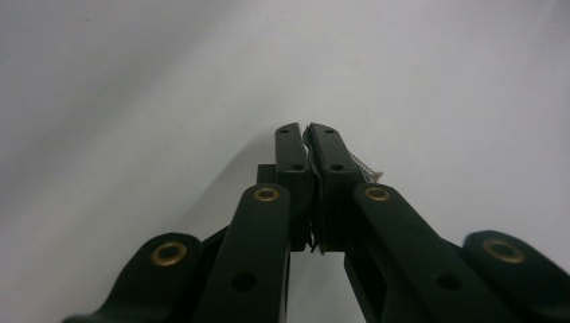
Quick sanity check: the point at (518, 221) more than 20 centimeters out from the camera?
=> Nope
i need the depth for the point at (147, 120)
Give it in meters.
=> Around 0.105 meters
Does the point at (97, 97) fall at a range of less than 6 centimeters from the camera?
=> Nope
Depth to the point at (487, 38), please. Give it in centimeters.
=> Around 15.3 centimeters
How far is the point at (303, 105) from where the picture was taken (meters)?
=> Around 0.119 meters
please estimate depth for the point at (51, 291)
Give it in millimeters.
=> Around 86 millimeters
